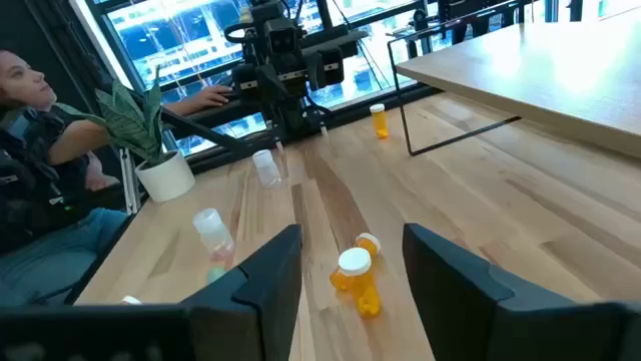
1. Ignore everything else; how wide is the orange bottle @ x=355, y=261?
Around 0.9 in, I'd say.
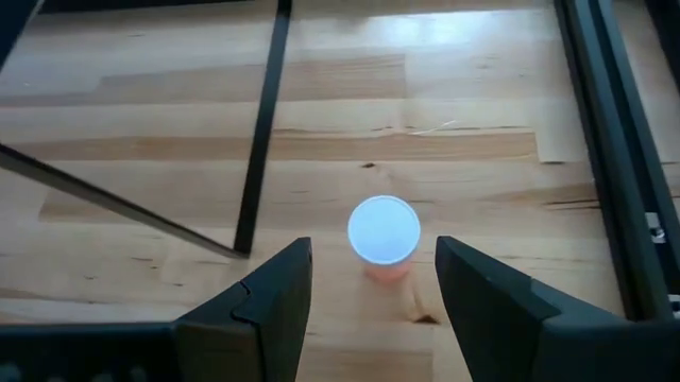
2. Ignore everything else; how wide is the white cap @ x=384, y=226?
Around 1.0 in, I'd say.
